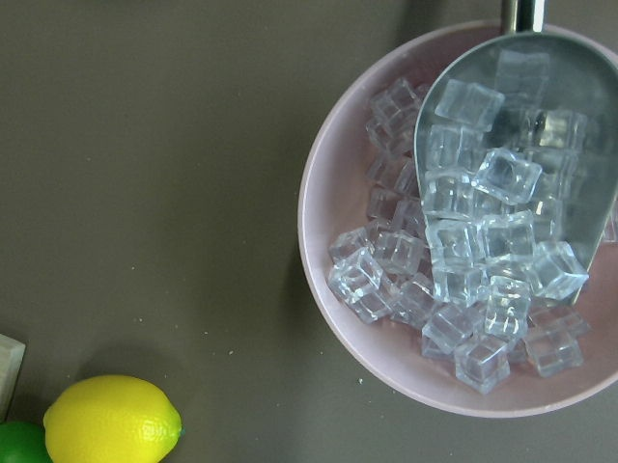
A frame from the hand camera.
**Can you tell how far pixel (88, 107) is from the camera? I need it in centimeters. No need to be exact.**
34 cm

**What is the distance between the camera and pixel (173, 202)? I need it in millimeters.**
337 mm

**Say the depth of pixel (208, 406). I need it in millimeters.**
340 mm

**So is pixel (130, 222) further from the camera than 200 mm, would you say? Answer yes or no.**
Yes

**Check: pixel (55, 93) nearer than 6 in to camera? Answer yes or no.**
No

